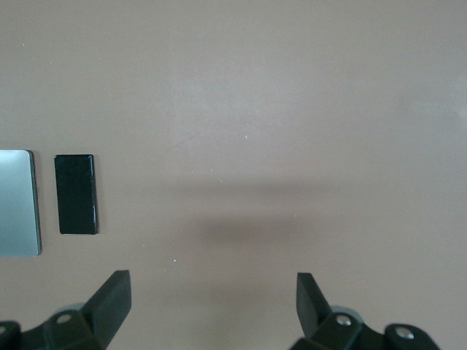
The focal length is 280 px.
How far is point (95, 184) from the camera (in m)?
0.55
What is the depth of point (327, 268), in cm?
56.9
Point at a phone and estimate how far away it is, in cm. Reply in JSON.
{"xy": [75, 173], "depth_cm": 53.6}
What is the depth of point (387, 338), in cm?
9.7
